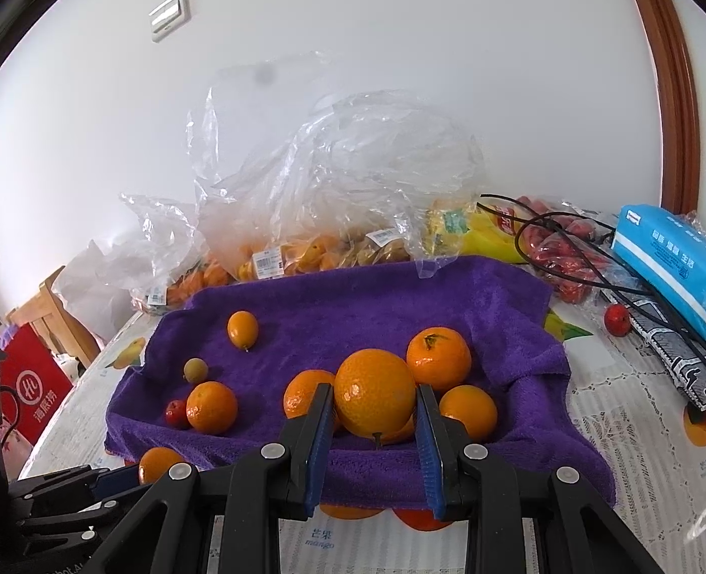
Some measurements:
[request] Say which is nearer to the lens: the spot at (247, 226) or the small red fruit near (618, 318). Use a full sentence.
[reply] Of the spot at (247, 226) and the small red fruit near (618, 318), the camera is closer to the small red fruit near (618, 318).
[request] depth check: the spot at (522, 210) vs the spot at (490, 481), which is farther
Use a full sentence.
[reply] Measured from the camera, the farther of the spot at (522, 210) and the spot at (490, 481) is the spot at (522, 210).
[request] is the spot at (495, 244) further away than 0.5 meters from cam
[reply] No.
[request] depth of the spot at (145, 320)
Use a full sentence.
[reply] From the viewpoint of this photo, the spot at (145, 320) is 0.437 meters away.
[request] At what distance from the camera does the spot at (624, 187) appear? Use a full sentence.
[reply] The camera sees the spot at (624, 187) at a depth of 0.343 meters.
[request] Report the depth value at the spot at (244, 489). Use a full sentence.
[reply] From the viewpoint of this photo, the spot at (244, 489) is 0.059 meters away.
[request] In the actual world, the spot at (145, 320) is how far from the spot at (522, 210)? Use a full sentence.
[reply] As the crow flies, the spot at (145, 320) to the spot at (522, 210) is 0.594 meters.
